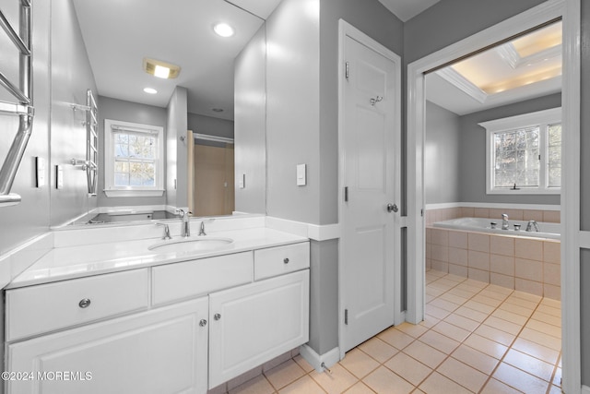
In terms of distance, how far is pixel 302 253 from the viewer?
1.48 metres

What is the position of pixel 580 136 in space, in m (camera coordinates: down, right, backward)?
(-0.30, 1.42, -1.21)

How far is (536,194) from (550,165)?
0.46 metres

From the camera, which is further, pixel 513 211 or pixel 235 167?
pixel 513 211

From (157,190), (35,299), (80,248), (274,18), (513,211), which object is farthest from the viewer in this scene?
(513,211)

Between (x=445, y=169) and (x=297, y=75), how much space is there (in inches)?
144

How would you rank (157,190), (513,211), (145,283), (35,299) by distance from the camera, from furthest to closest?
(513,211), (157,190), (145,283), (35,299)

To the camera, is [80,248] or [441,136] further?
[441,136]

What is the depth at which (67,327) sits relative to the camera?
834mm

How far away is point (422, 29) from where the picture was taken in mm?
1888

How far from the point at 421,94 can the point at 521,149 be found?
10.5 ft

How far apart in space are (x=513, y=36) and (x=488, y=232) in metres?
2.28

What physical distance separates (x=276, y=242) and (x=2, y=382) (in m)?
1.07

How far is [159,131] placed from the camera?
1.47m

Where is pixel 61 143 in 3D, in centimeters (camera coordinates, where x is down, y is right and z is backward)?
(-25, -111, -115)

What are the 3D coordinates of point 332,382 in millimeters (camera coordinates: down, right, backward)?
(1049, 211, -1368)

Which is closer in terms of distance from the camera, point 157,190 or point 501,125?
point 157,190

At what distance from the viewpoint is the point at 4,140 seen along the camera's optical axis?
0.74m

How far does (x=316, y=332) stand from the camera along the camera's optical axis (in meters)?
1.47

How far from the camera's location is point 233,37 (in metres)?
1.79

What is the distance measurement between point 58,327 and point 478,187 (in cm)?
530

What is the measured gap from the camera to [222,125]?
1795 mm

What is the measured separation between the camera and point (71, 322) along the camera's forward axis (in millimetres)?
837
